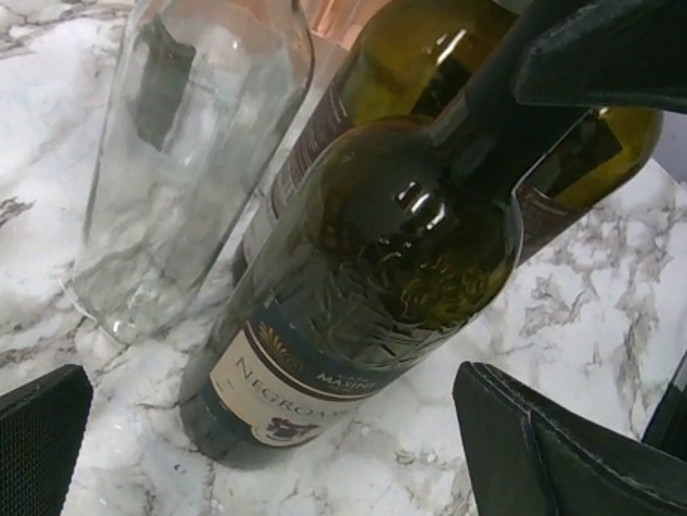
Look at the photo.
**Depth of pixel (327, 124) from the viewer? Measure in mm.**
About 284 millimetres.

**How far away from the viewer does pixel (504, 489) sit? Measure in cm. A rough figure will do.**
It's 12 centimetres away.

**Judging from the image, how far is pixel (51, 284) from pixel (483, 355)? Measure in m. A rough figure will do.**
They're about 0.28 metres apart.

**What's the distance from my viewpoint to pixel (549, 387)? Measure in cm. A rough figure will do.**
Depth: 46 centimetres.

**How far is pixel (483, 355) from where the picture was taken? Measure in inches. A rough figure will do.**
18 inches or so.

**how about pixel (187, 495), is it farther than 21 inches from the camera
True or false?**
False

